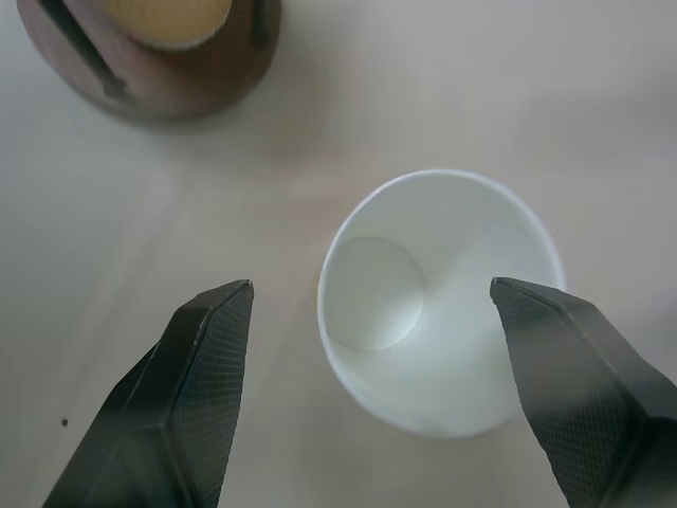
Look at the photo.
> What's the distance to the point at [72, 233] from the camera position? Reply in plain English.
The camera's distance to the point at [72, 233] comes out to 17.2 centimeters.
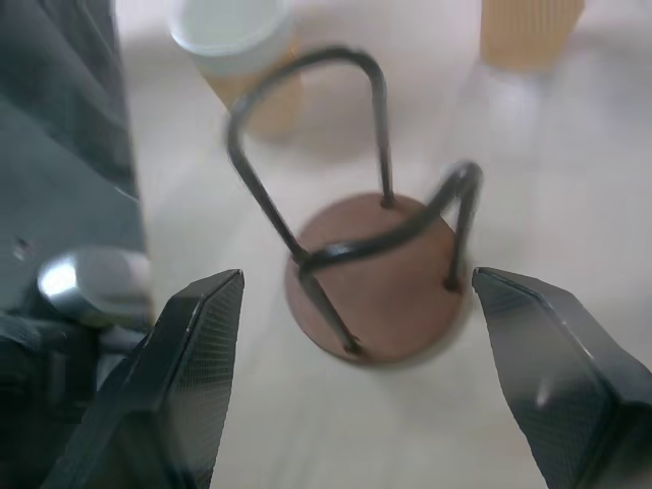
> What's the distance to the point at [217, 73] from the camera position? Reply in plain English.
The camera's distance to the point at [217, 73] comes out to 23.7 centimeters.
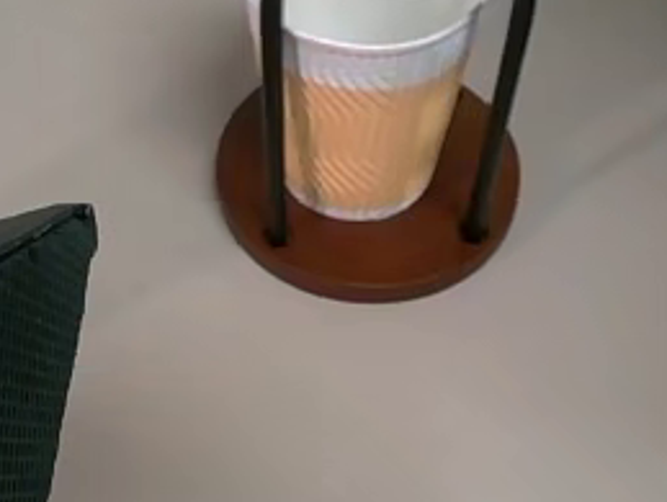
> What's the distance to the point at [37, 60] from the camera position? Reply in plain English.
The camera's distance to the point at [37, 60] comes out to 38.2 centimeters.
